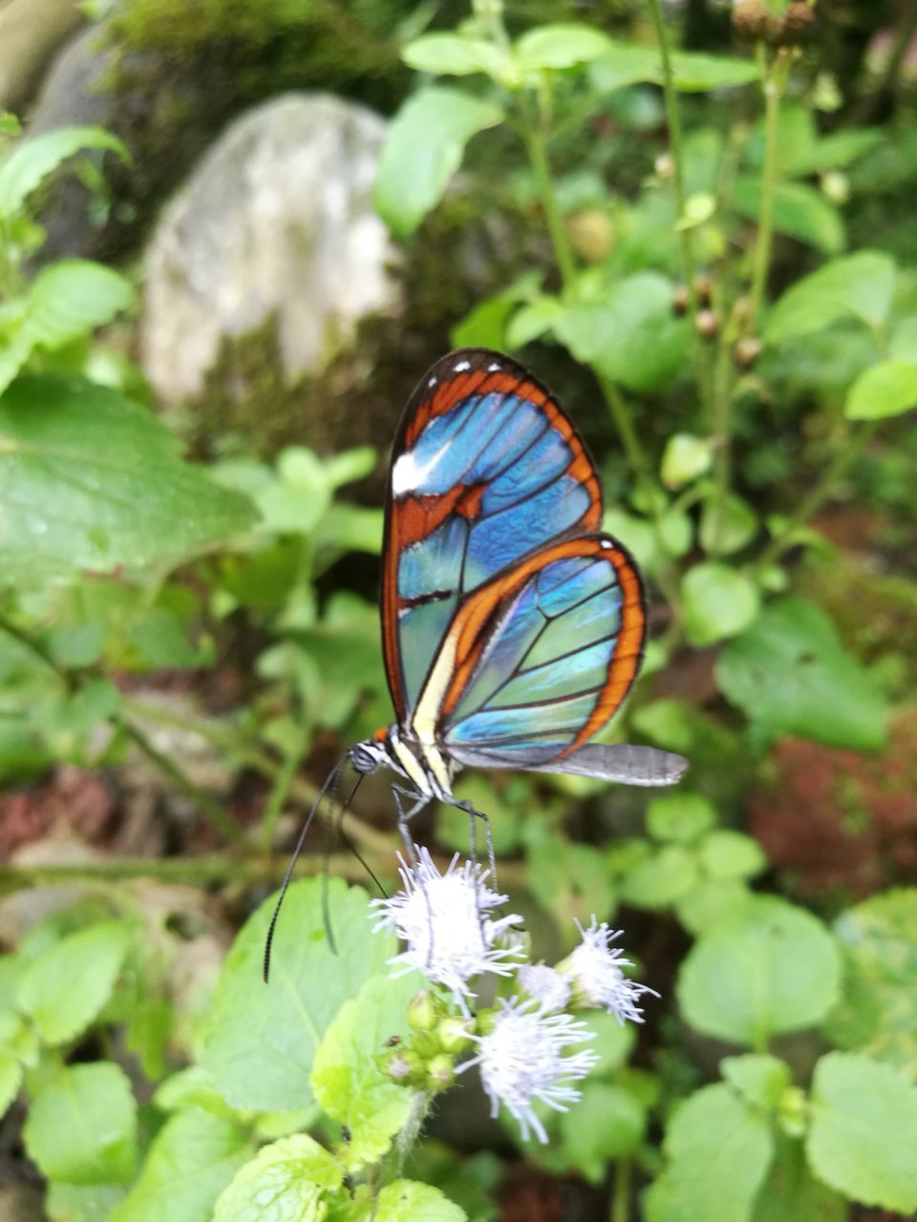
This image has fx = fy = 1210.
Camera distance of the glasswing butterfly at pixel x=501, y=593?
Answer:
4.6 inches
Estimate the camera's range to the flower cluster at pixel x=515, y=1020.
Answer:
3.5 inches
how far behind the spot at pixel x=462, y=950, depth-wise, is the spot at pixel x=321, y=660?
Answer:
2.8 inches
